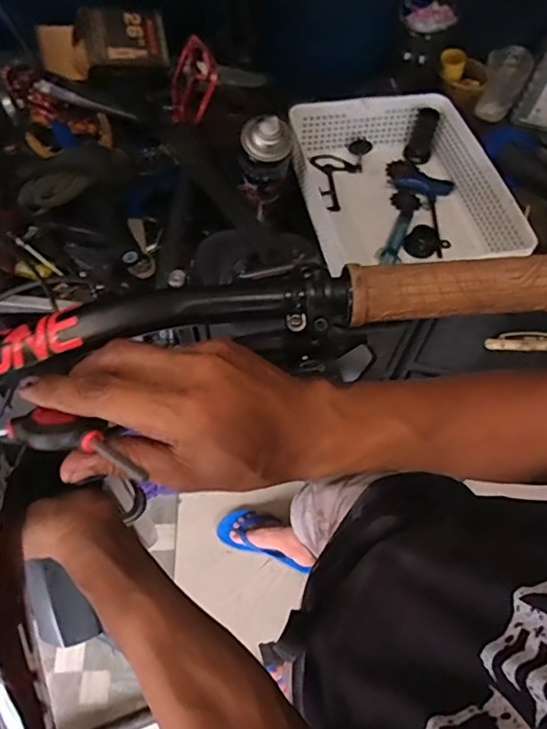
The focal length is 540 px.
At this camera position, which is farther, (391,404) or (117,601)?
(117,601)

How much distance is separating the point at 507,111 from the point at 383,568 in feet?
2.75

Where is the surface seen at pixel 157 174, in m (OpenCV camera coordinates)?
(-0.157, -0.257, 0.742)

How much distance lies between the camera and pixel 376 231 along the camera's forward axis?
2.470 ft

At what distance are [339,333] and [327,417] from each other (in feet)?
0.17

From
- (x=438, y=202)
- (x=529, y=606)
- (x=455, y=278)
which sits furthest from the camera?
(x=438, y=202)

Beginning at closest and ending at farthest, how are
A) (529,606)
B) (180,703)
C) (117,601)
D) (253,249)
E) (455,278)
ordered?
1. (529,606)
2. (455,278)
3. (180,703)
4. (117,601)
5. (253,249)

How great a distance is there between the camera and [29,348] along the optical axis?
30.8 cm

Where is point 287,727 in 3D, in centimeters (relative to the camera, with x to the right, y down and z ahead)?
(1.0, 25.8, 38.3)

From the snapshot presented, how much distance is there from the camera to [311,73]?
2.790 feet

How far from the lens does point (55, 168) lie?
654mm

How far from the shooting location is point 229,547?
1.39m

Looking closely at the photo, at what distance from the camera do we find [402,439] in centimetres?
31.6

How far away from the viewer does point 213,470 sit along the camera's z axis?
0.28 m

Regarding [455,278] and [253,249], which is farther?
[253,249]

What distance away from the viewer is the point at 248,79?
85.3cm

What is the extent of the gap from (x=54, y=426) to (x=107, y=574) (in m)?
0.20

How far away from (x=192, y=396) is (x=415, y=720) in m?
0.19

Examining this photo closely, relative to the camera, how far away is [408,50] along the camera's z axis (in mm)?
784

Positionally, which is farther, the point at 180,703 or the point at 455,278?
the point at 180,703

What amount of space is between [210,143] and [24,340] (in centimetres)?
52.2

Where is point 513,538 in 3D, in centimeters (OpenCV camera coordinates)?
(13.9, 10.1, 31.1)

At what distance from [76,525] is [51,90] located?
0.60 m
